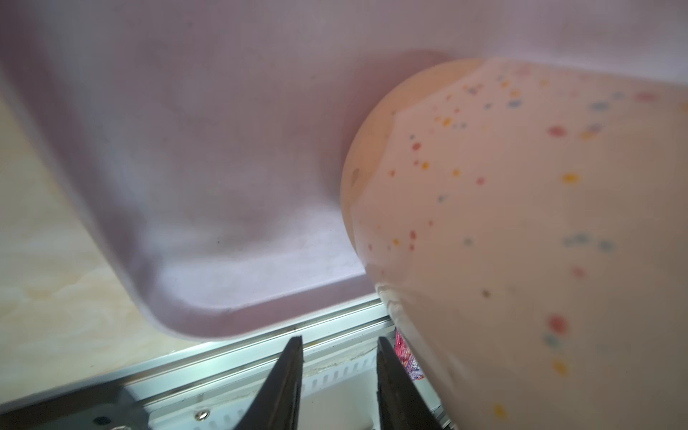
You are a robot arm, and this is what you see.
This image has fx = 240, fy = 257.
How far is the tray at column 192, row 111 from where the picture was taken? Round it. Approximately 3 in.
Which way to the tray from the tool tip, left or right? Left, I think.
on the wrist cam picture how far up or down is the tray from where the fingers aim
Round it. Moving 3 in up aligns it.
